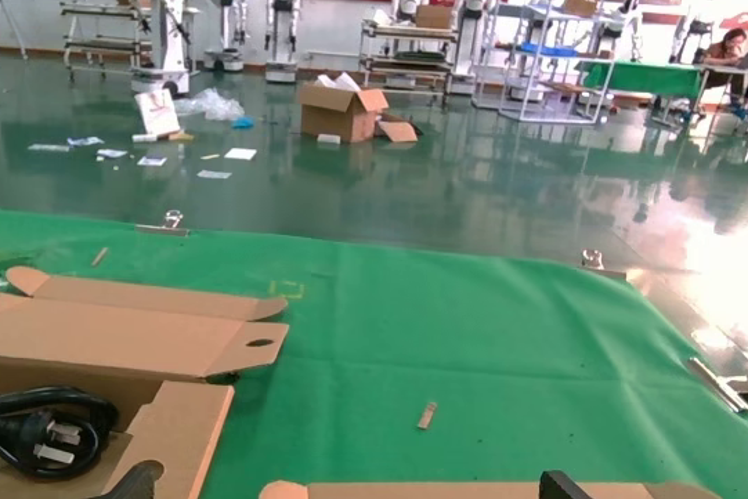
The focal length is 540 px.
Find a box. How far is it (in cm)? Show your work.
Pixel: (340, 112)
Edge pixels: (302, 111), (376, 117)
Apparent size = √((376 − 302)² + (117 − 111)²) = 74 px
Actual size ≈ 56.8 cm
Depth = focal length × actual size ÷ apparent size = 540 × 56.8 ÷ 74 = 414.5 cm
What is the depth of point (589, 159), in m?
4.083
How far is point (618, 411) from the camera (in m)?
0.465
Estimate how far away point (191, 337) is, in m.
0.484
